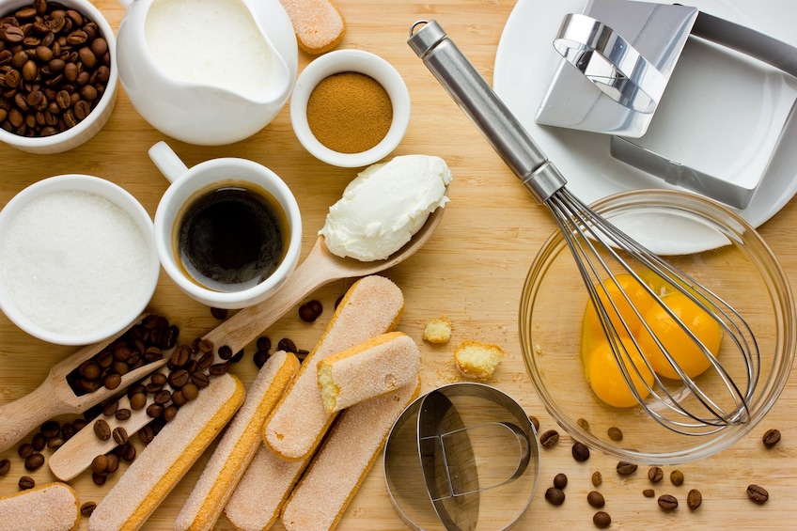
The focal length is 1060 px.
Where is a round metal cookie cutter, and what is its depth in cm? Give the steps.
Position in the image: (462, 460)
Endpoints: (387, 489), (534, 432)
Size in the image = √((534 − 387)² + (489 − 432)²) = 158 px
Physical size ≈ 8.1 cm
Depth = focal length × physical size / size in the image = 1060 × 8.1 / 158 = 54.3 cm
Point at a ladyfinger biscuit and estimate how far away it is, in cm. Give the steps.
Position in the image: (338, 335)
Endpoints: (274, 452), (385, 279)
Size in the image = √((385 − 274)² + (452 − 279)²) = 206 px
Physical size ≈ 10.5 cm
Depth = focal length × physical size / size in the image = 1060 × 10.5 / 206 = 54.0 cm
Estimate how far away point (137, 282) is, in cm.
53.3
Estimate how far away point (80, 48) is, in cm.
53.0
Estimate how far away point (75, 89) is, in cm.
53.1
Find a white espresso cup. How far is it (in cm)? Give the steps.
Position in the image: (225, 228)
Endpoints: (159, 142), (273, 292)
Size in the image = √((273 − 159)² + (292 − 142)²) = 188 px
Physical size ≈ 9.6 cm
Depth = focal length × physical size / size in the image = 1060 × 9.6 / 188 = 54.1 cm
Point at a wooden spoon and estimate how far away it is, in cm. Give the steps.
Position in the image: (242, 335)
Endpoints: (51, 467), (440, 208)
Size in the image = √((440 − 51)² + (467 − 208)²) = 467 px
Physical size ≈ 24.2 cm
Depth = focal length × physical size / size in the image = 1060 × 24.2 / 467 = 54.9 cm
